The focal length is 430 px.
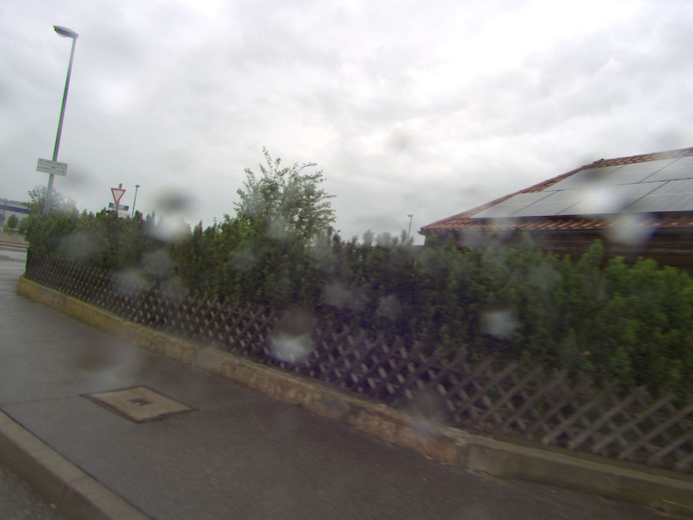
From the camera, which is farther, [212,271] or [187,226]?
[187,226]

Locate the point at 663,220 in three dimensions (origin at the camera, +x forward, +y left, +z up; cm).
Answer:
(590, -454, 55)

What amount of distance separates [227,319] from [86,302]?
350 cm

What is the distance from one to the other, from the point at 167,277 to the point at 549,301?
200 inches

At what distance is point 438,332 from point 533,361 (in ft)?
2.76

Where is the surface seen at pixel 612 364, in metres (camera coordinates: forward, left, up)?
(3.40, -2.20, -0.83)

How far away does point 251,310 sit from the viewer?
480cm

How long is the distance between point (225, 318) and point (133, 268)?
8.41ft

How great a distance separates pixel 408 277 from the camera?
410 cm

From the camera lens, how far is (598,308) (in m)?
3.56

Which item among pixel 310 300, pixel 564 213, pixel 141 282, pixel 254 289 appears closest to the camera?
pixel 310 300

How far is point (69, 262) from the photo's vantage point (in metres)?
8.80

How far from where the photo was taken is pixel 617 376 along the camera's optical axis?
3.31 meters

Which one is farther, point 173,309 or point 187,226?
point 187,226

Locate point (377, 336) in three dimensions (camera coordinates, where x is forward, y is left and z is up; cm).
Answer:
(409, -30, -71)

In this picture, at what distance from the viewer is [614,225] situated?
6152 mm

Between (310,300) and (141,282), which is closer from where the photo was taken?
(310,300)

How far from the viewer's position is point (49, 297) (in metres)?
7.98

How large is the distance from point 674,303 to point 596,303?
1.98 feet

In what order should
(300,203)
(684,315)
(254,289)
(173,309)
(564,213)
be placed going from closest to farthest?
(684,315) → (254,289) → (173,309) → (564,213) → (300,203)

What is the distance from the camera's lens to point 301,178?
9.97m

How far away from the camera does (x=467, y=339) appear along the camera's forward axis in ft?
12.3

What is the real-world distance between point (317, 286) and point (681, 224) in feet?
15.9
